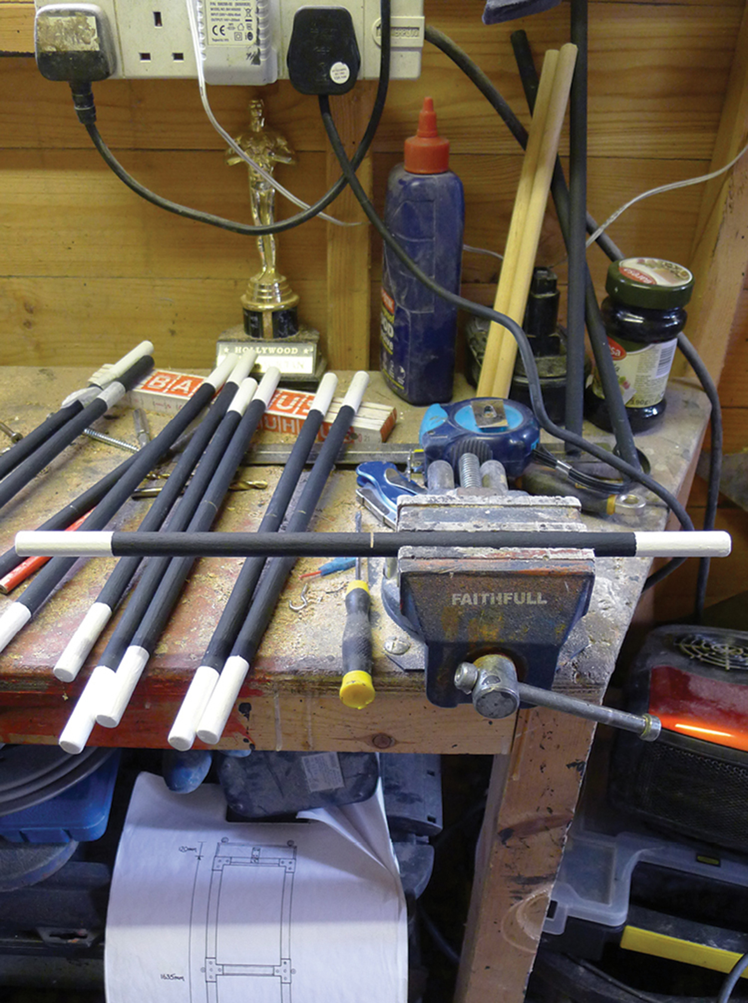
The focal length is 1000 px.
the blue plastic container @ <435, 257> grasp width (millimetres) = 56
the black wand with white tip @ <367, 544> width across (millimetres) = 10
length of the black wand with white tip @ <367, 544> (millimetres) = 347
est. length of the blue plastic container @ <435, 257> (millimetres) = 228
the wooden dowel rod @ <535, 216> estimated length (millimetres) = 257
